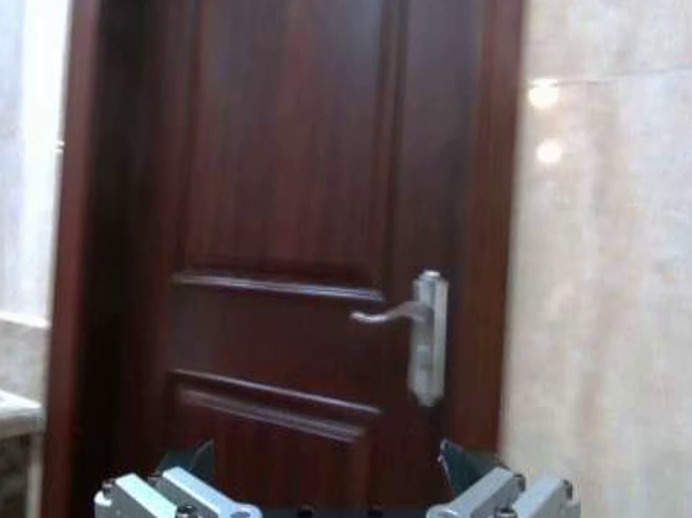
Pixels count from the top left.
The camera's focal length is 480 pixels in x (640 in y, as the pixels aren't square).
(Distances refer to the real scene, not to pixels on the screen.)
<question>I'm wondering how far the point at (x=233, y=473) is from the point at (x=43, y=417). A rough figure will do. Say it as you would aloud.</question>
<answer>thirty-eight centimetres</answer>
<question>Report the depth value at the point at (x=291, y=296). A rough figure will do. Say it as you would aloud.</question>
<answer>seventy-nine centimetres</answer>
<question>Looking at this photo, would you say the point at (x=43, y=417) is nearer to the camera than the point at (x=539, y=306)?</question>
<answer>no</answer>
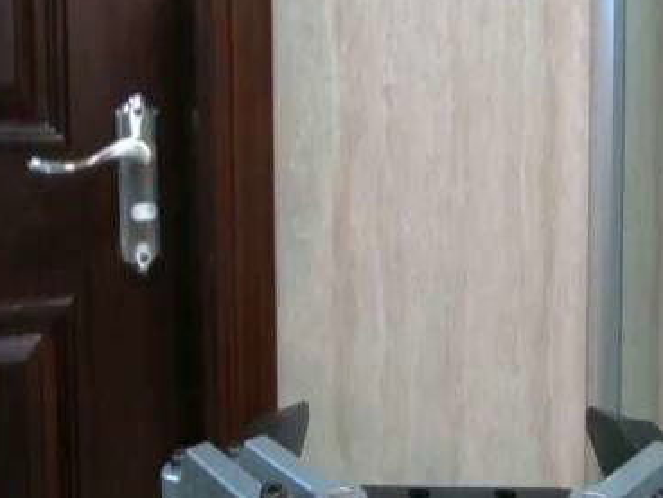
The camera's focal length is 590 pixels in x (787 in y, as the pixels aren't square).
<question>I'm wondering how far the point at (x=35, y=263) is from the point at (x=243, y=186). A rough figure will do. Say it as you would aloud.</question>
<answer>twenty-three centimetres</answer>
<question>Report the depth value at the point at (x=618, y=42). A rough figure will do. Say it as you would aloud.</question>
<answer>eighty centimetres</answer>
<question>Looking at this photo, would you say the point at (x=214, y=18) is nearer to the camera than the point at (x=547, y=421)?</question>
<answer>yes</answer>
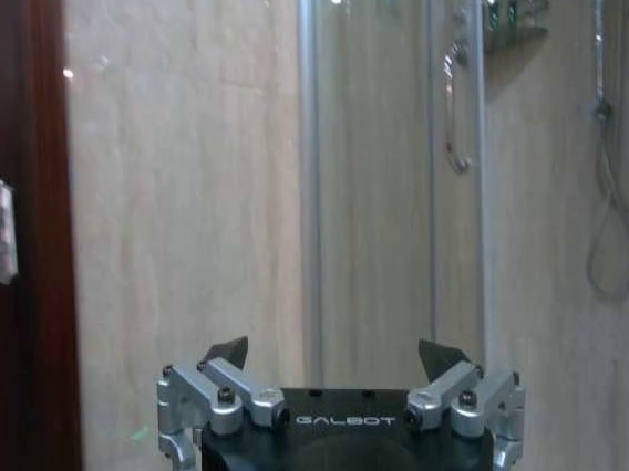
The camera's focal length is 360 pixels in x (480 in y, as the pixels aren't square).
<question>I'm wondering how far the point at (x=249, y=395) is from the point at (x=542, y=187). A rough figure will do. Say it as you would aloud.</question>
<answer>one hundred thirty-six centimetres</answer>
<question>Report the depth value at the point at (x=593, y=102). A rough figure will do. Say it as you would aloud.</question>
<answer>one hundred eight centimetres</answer>
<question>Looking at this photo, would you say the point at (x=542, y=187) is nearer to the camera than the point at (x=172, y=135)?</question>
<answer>no</answer>
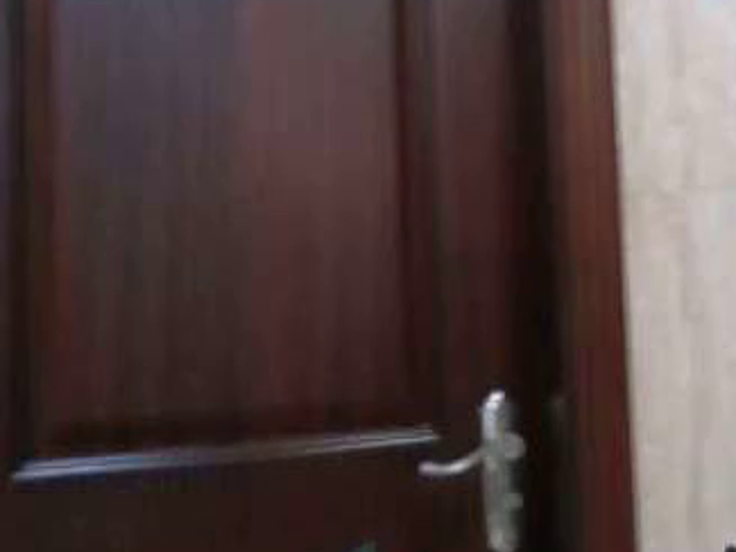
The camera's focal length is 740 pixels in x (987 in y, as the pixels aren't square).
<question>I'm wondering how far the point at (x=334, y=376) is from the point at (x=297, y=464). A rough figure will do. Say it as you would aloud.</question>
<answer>eight centimetres</answer>
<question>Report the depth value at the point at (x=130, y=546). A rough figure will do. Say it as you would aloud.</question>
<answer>eighty-one centimetres</answer>
